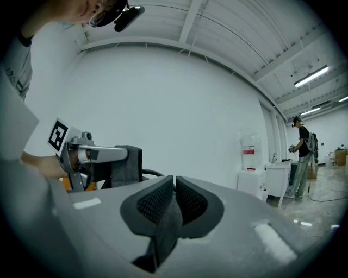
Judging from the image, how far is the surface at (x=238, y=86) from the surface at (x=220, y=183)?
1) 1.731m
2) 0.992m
1
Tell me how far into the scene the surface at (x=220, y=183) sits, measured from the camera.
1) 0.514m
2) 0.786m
2
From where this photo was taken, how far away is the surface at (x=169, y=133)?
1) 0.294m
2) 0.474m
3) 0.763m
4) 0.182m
3
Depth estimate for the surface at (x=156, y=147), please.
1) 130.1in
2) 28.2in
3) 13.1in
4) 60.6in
2
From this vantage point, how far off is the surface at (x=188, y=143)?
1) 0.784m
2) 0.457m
1
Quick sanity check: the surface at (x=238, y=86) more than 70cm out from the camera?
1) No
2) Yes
2
